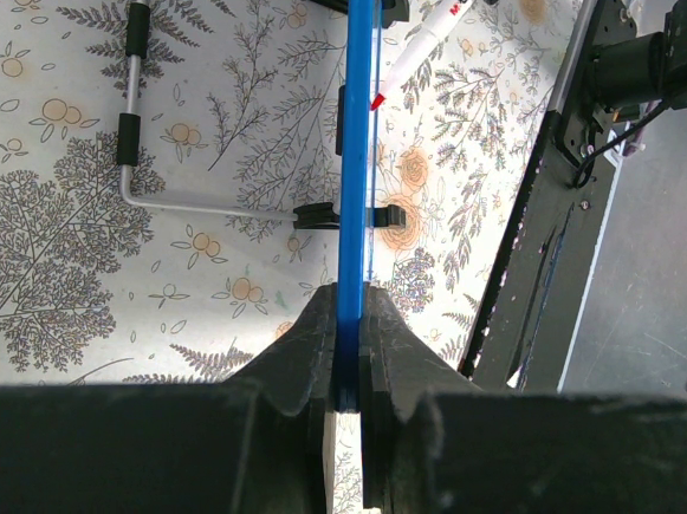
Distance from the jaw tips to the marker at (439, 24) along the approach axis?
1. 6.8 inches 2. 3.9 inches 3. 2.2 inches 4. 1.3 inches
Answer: 2
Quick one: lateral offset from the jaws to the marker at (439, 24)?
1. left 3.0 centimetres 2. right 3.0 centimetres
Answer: 2
